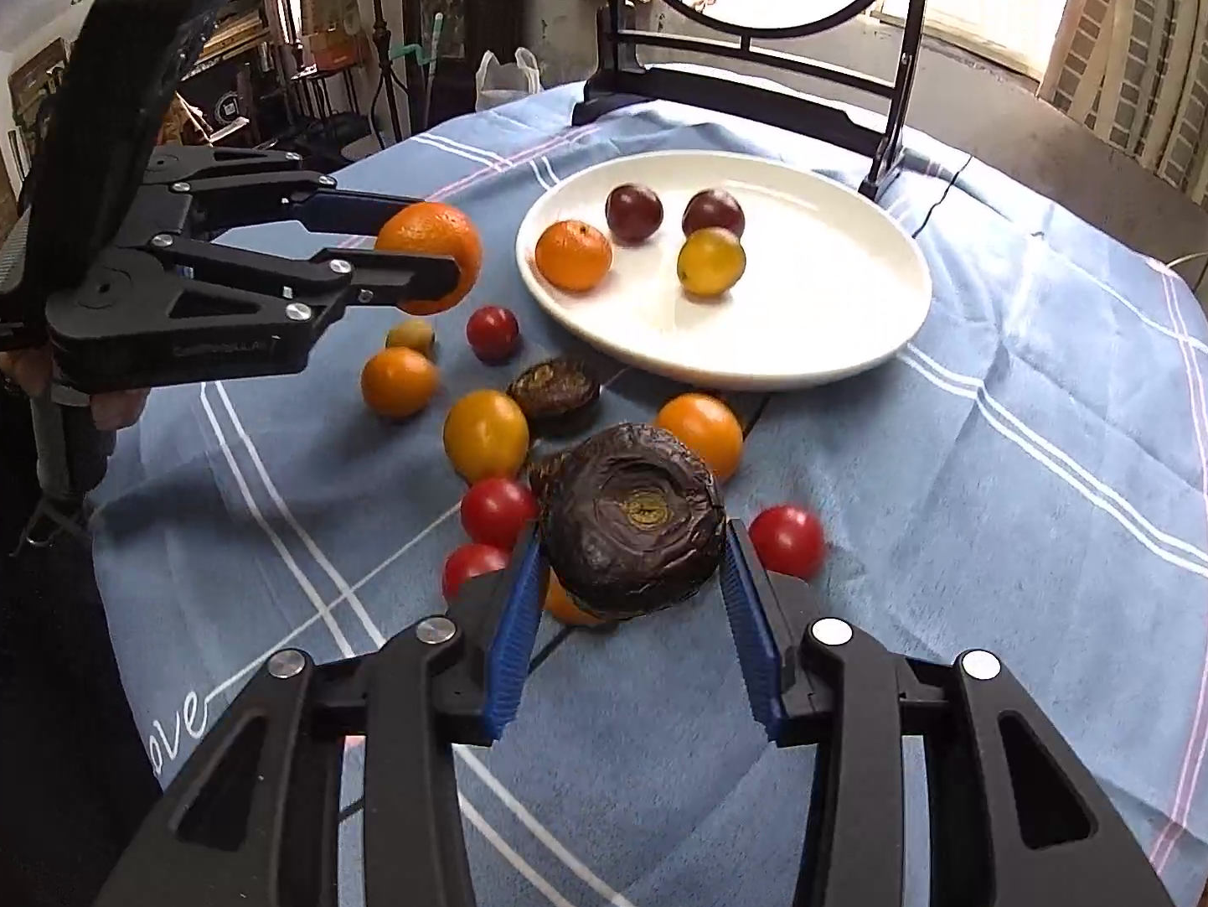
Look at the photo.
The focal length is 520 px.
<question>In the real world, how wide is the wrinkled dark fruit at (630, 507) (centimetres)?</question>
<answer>about 4.1 centimetres</answer>
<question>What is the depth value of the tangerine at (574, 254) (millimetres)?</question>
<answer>about 275 millimetres</answer>
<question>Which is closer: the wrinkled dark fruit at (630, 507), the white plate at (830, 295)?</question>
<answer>the wrinkled dark fruit</answer>
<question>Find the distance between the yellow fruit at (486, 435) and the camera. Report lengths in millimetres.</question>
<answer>about 199 millimetres</answer>
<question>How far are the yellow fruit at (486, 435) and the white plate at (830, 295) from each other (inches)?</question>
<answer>about 8.7 inches</answer>
